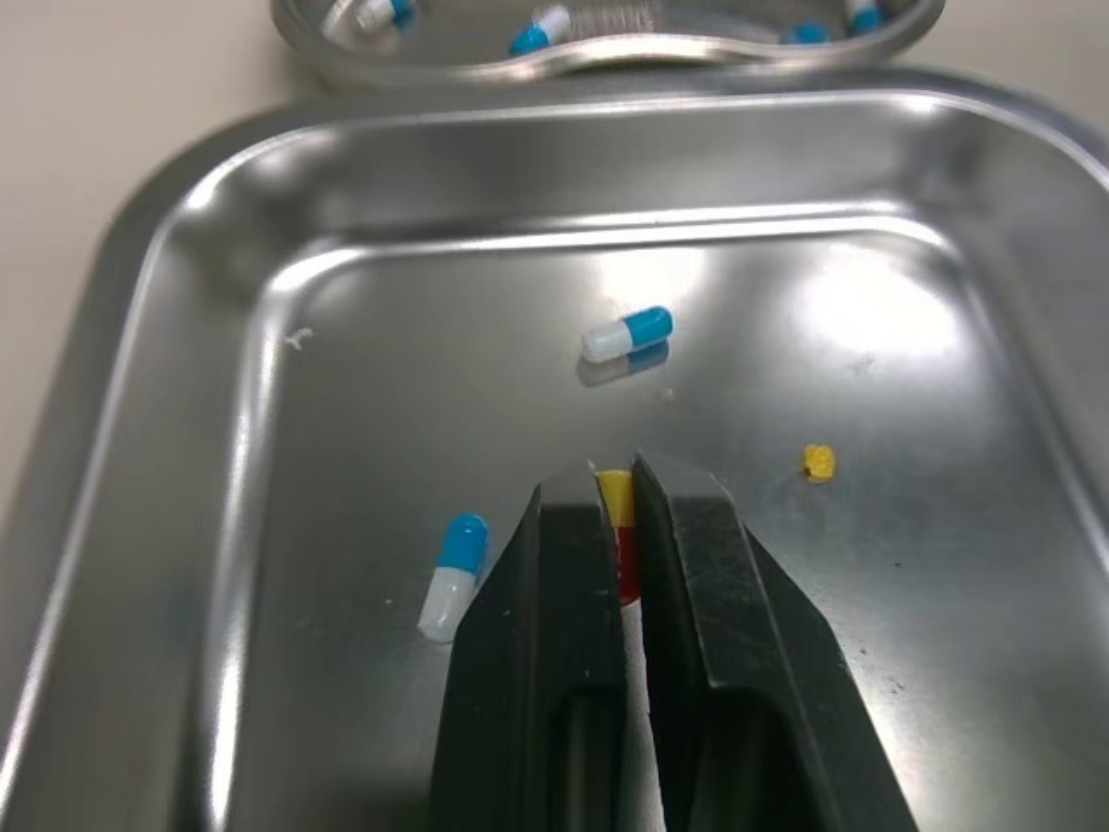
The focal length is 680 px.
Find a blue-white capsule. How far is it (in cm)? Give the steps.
Position in the image: (648, 328)
Endpoints: (583, 350), (671, 319)
Size in pixels = sqrt((671 - 583)^2 + (350 - 319)^2) = 93 px
True size: about 2.0 cm
Distance = focal length * true size / size in pixels = 680 * 2.0 / 93 = 14.6 cm
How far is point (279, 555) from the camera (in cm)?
12.1
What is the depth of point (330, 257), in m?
0.153
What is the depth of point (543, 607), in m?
0.065
